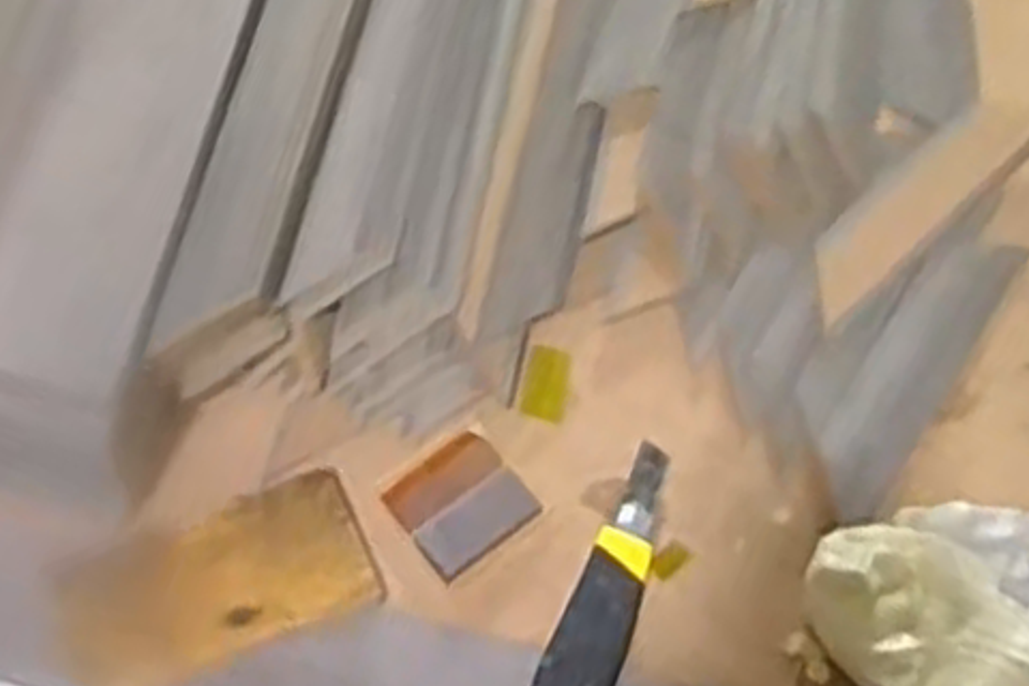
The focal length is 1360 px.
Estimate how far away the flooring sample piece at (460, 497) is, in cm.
71.3
